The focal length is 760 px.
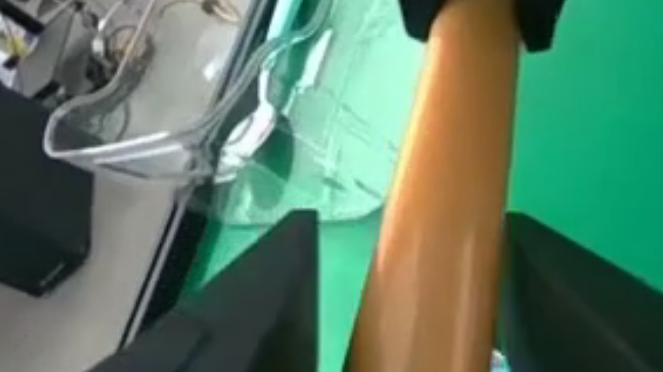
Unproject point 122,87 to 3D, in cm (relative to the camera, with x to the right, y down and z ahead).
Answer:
(-76.7, -36.4, 278.0)

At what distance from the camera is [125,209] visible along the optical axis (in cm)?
241.5

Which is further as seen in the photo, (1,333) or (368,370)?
(1,333)

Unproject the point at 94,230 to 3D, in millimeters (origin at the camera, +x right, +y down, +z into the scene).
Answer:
(-763, 140, 2481)

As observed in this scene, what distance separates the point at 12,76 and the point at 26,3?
0.427 m

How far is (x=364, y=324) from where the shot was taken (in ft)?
0.290

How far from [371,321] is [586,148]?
0.225 metres

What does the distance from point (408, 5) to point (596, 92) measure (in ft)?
0.690

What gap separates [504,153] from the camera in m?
0.099

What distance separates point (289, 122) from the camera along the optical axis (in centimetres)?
43.7

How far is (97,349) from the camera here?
2.140 m

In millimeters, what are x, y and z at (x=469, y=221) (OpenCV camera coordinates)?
(16, 4, 91)

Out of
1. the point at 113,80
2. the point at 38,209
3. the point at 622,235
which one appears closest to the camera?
the point at 622,235

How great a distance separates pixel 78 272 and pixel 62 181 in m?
0.322

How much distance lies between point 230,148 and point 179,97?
2.106 m

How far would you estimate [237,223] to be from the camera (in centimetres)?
42.8

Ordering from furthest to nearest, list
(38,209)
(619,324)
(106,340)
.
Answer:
(38,209)
(106,340)
(619,324)

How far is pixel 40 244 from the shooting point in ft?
7.754

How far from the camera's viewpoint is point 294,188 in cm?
40.6

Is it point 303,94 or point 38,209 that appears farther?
point 38,209

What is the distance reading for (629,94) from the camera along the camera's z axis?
0.943ft

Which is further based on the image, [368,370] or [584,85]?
[584,85]
